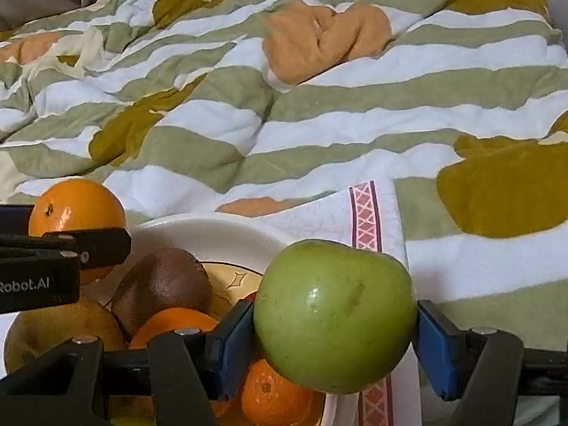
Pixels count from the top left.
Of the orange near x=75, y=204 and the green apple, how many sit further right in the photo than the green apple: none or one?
none
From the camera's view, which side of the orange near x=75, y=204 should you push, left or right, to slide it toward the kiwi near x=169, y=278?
left
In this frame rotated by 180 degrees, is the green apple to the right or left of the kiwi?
left
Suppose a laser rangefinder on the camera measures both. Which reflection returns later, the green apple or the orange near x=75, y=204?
the orange
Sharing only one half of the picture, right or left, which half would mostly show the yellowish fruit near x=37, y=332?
left
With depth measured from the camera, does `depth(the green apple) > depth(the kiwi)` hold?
no
